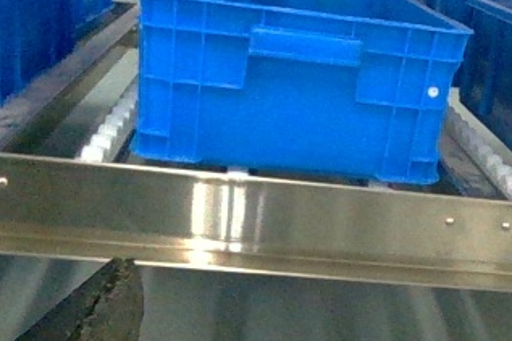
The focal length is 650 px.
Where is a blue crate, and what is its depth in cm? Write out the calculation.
Location: (278, 70)
Edges: (141, 56), (448, 85)
Span in the image = √((448 - 141)² + (85 - 56)²) = 308 px
Actual span ≈ 29.6 cm
Depth = focal length · actual span / span in the image = 650 · 29.6 / 308 = 62.5 cm
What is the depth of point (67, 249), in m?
0.59
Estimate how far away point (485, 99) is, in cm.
97.5
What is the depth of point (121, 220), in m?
0.59
